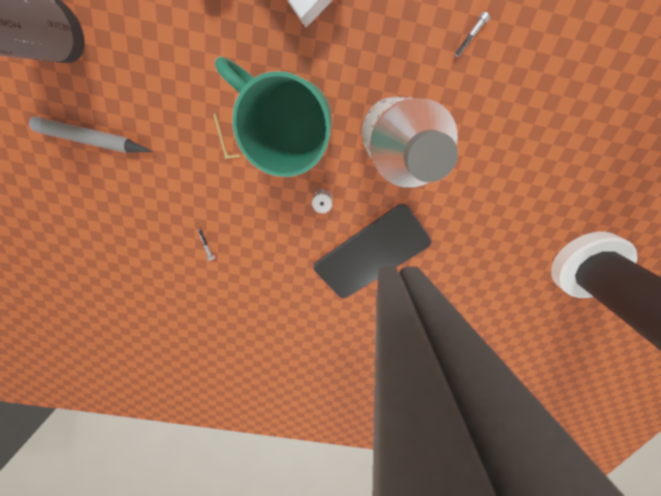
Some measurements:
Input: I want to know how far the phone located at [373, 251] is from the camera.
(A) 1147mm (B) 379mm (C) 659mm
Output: (B) 379mm
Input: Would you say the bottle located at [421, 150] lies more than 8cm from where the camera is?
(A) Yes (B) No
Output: (A) Yes
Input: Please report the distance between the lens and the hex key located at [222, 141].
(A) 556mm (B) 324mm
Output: (B) 324mm
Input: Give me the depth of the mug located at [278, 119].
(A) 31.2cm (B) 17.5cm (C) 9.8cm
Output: (A) 31.2cm
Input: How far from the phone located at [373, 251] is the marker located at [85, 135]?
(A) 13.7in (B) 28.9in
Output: (A) 13.7in
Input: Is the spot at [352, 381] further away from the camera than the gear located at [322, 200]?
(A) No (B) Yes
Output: (B) Yes
